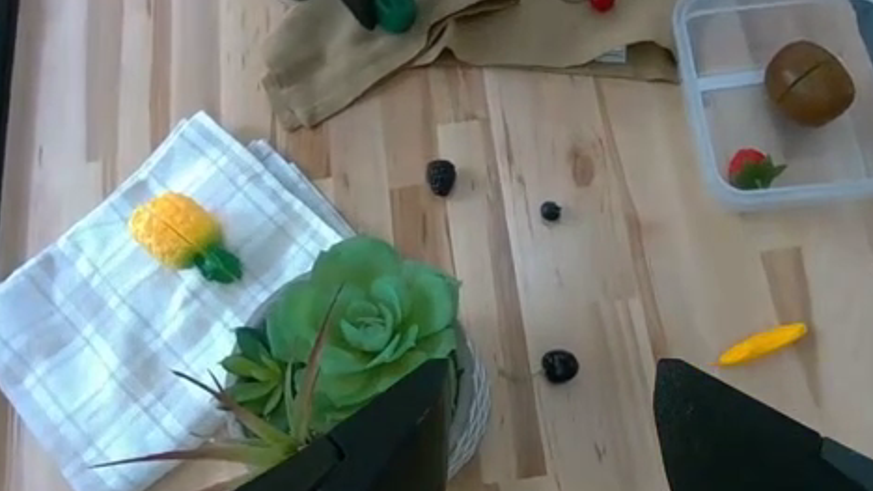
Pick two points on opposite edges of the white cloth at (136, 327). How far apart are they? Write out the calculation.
True span ≈ 25.7 cm
Opposite edges: (21, 417), (313, 189)
Span in the image = √((313 − 21)² + (417 − 189)²) = 370 px
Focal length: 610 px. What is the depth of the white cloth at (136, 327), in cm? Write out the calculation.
Distance = focal length × true span / span in the image = 610 × 25.7 / 370 = 42.4 cm
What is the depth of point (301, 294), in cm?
29.6
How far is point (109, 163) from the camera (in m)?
0.50
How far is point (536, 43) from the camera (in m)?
0.51
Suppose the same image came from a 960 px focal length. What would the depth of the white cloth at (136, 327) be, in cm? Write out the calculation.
Distance = focal length × true span / span in the image = 960 × 25.7 / 370 = 66.7 cm
